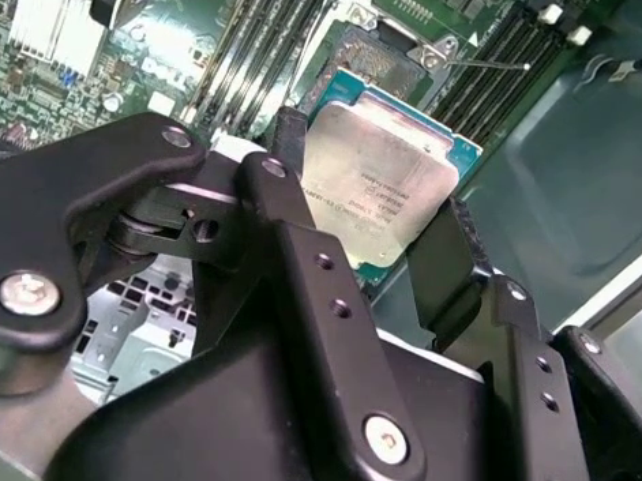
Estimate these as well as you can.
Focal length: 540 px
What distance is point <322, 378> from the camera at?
69 millimetres
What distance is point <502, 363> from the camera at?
96 millimetres
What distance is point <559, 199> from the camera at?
258 millimetres
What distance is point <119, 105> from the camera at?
316 millimetres
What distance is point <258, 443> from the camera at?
65 millimetres
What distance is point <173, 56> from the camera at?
298 millimetres
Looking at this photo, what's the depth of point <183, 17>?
286 millimetres
